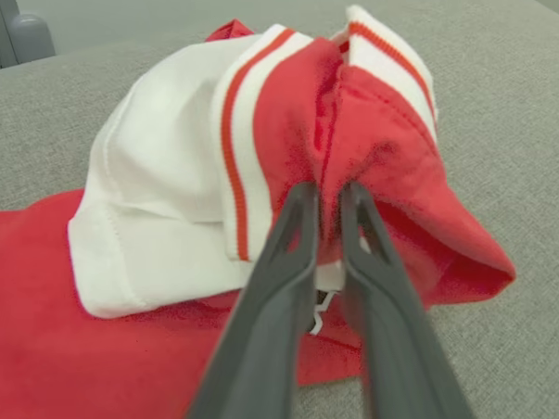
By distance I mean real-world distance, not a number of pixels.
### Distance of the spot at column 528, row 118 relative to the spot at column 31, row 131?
about 13 inches

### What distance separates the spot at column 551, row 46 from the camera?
about 16 inches

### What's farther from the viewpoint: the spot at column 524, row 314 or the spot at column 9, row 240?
the spot at column 524, row 314

